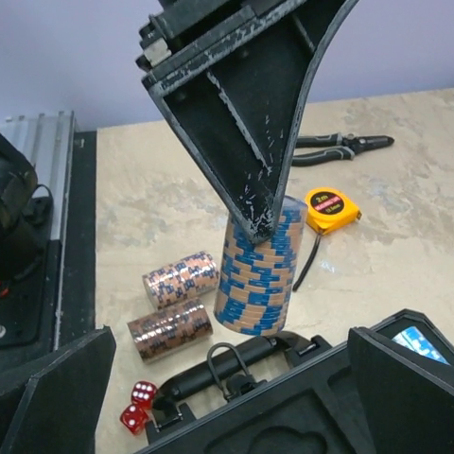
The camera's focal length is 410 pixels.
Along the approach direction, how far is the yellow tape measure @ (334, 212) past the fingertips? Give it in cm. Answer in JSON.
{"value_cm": 28.5}

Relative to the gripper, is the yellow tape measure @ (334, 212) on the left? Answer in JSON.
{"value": false}

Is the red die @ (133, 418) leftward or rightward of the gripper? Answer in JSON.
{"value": "left"}

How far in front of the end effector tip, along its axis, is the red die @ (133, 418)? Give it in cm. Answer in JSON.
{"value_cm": 6.0}

